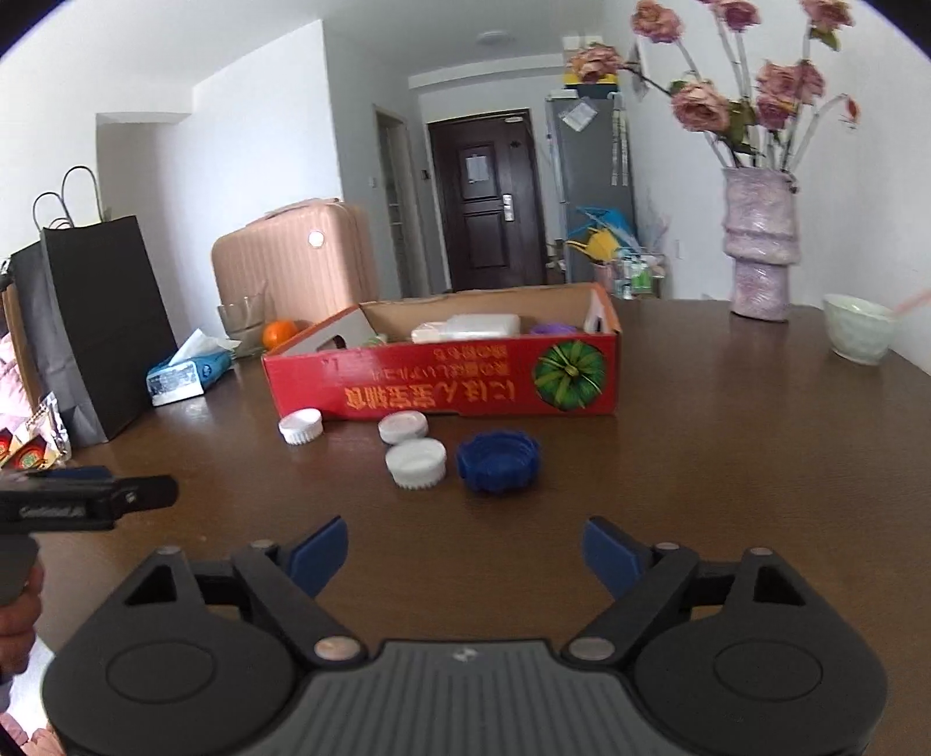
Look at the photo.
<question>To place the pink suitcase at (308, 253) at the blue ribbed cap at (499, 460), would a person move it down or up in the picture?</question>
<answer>Down.</answer>
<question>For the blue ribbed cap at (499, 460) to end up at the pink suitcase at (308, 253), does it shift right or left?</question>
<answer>Left.</answer>
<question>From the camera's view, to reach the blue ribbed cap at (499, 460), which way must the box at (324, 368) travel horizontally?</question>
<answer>Right.</answer>
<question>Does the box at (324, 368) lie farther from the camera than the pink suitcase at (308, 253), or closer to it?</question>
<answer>Closer.</answer>
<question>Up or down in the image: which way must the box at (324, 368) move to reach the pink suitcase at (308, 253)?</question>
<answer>Up.</answer>
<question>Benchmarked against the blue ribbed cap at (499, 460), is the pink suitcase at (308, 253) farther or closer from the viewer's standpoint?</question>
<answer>Farther.</answer>
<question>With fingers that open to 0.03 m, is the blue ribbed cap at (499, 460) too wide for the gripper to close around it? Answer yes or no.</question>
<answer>Yes.</answer>
